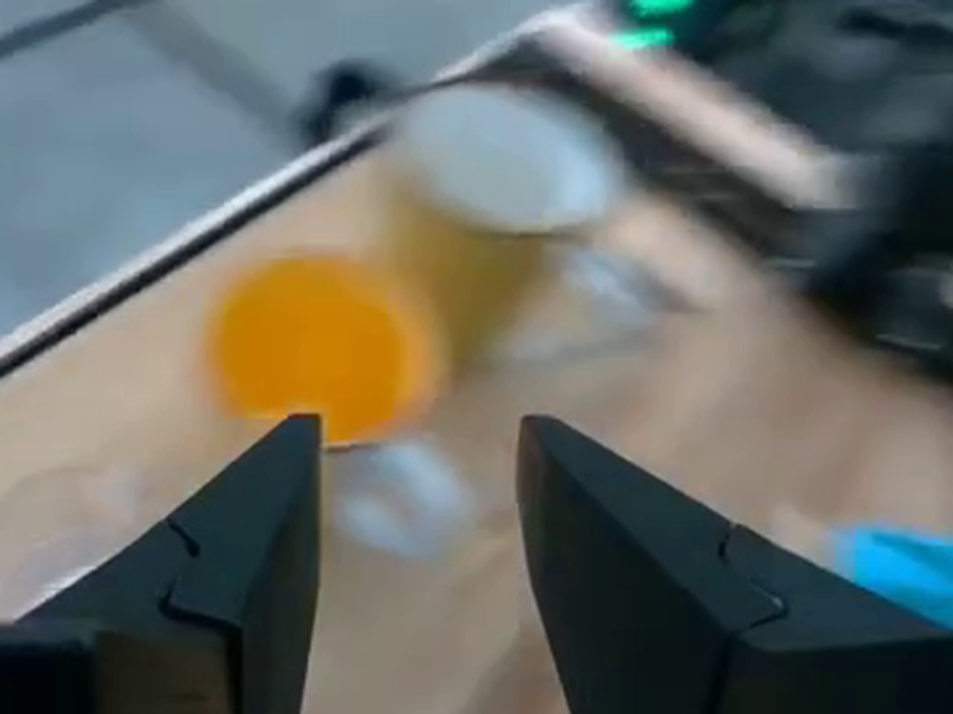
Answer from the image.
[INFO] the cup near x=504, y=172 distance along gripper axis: 11in.
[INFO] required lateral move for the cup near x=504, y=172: Right.
